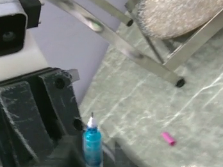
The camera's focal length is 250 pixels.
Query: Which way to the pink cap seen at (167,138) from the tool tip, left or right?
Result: right
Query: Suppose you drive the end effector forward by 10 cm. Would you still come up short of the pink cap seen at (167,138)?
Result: Yes
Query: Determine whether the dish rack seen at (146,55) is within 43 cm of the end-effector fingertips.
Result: Yes
